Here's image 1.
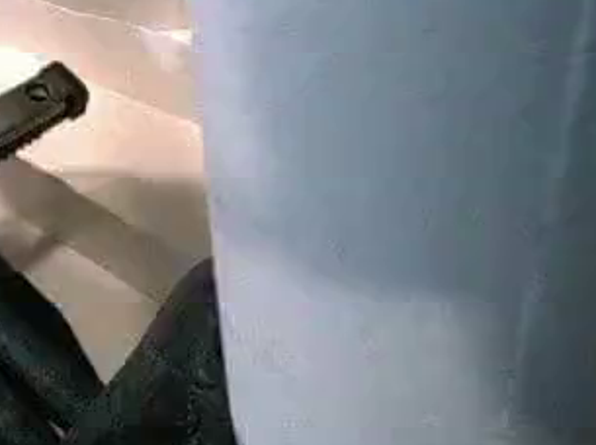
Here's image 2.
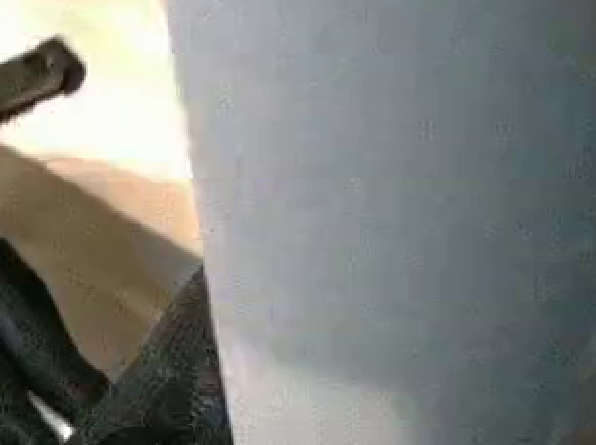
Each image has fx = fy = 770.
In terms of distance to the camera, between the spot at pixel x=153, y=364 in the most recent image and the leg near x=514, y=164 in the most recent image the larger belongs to the spot at pixel x=153, y=364 in the most recent image.
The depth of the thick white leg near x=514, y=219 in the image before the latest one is 4.6 cm.
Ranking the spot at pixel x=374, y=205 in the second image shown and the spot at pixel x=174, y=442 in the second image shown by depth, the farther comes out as the spot at pixel x=174, y=442 in the second image shown.
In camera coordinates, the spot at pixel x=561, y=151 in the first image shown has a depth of 4.4 cm.
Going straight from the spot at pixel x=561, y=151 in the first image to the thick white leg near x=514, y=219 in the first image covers 0.5 cm.
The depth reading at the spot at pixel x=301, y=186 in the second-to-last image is 5.1 cm.
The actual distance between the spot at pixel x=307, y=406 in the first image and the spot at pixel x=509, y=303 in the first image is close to 2.0 cm.
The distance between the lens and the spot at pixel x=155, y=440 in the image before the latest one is 6.9 cm.
